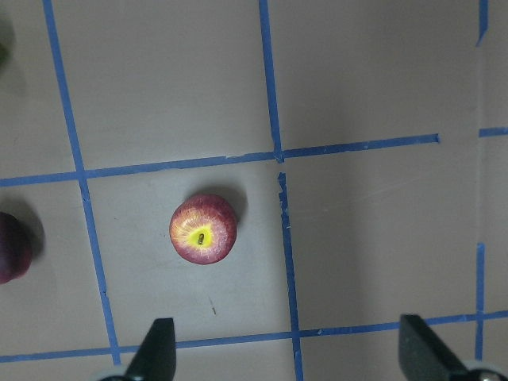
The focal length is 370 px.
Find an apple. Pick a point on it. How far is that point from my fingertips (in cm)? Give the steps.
Where the fingertips would meet: at (284, 323), depth: about 16.0 cm
Apple: at (203, 222), depth: about 39.0 cm
Ahead = object depth - fingertip depth = 39.0 - 16.0 = 23.0 cm
Right of the fingertips: about -6.8 cm
Down from the fingertips: about -2.5 cm
Distance = sqrt(ahead^2 + right^2 + down^2) = sqrt(23.0^2 + (-6.8)^2 + (-2.5)^2) = 24.1 cm
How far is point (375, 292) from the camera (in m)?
0.47
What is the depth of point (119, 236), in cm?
46.1
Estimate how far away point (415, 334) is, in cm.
12.9
